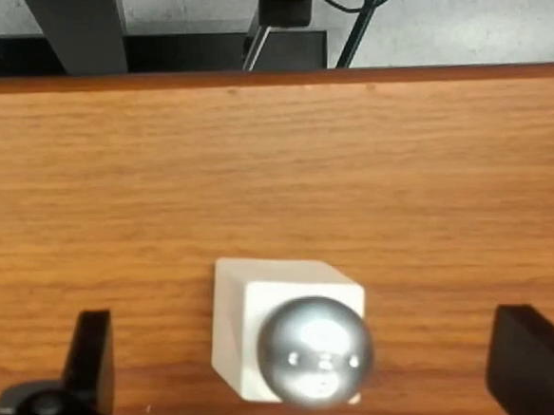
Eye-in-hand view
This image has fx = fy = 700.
Question: Could you tell me the width of the shiny silver ball seen at (313, 345), in m? Round it.
Answer: 0.03 metres.

